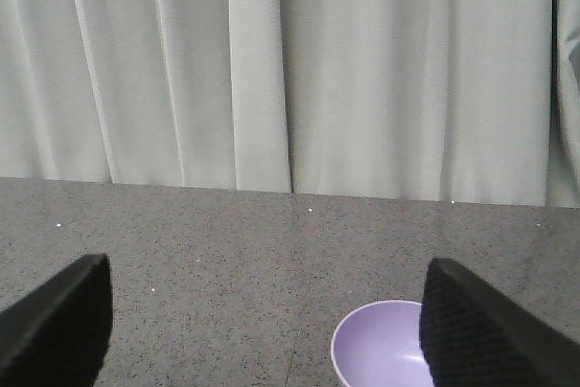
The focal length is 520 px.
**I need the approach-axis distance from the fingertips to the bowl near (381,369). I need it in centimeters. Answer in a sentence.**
Along the gripper's pointing direction, the bowl near (381,369) lies ahead of the fingertips by 29.2 centimeters.

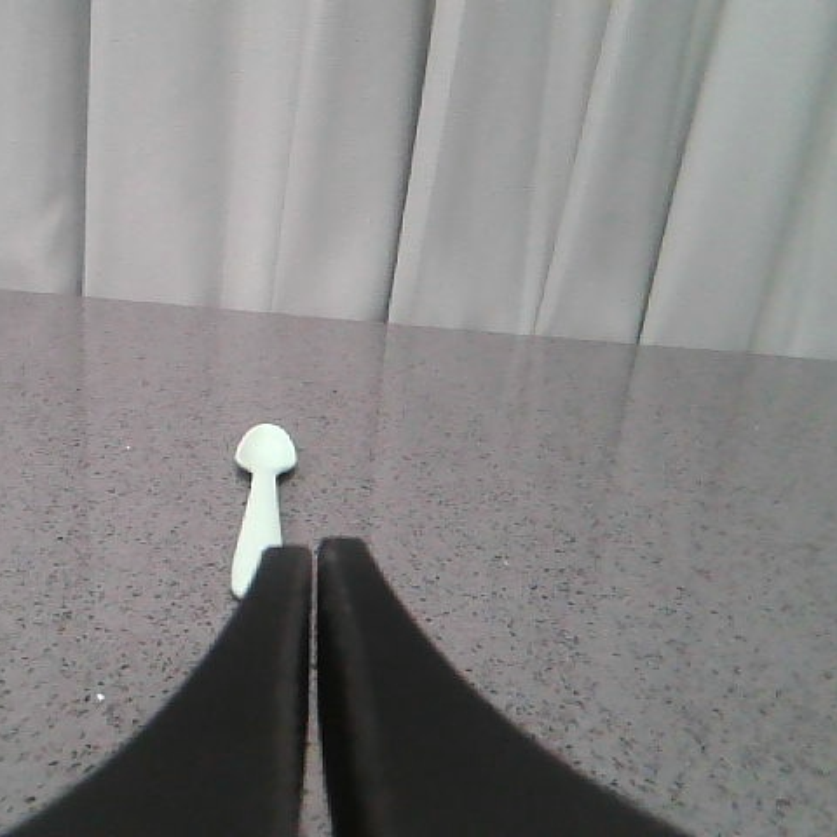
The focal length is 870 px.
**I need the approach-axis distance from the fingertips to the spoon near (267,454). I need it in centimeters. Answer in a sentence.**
Along the gripper's pointing direction, the spoon near (267,454) lies ahead of the fingertips by 31.0 centimeters.

